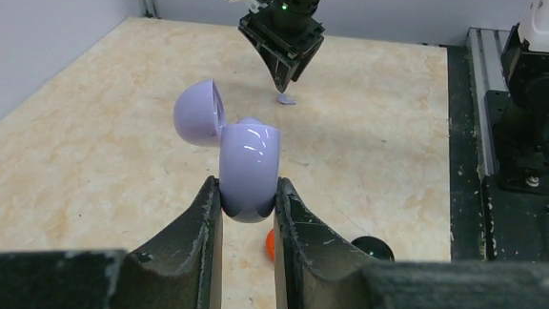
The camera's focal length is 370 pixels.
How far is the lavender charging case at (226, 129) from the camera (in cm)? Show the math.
Physical span ≈ 4.9 cm
Opposite edges: (199, 83), (273, 207)
Span in pixels = √((273 - 199)² + (207 - 83)²) = 144 px
Depth = focal length × physical span / span in pixels = 370 × 4.9 / 144 = 12.6 cm
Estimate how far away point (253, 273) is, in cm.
39.7
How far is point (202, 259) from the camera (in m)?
0.087
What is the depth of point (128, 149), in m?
0.555
